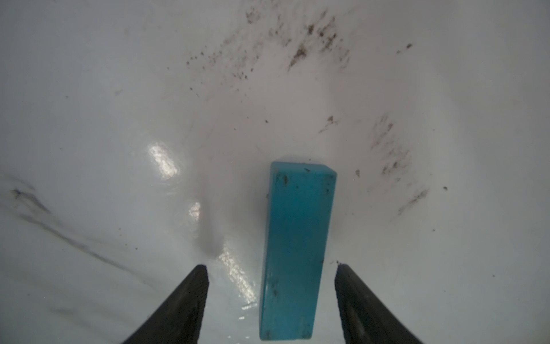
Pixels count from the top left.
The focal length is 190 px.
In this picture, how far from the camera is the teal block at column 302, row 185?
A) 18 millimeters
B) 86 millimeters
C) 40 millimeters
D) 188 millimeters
B
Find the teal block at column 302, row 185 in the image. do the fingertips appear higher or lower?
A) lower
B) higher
A
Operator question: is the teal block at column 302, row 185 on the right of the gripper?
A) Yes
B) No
A
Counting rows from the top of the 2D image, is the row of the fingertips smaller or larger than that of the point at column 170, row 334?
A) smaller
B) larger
A
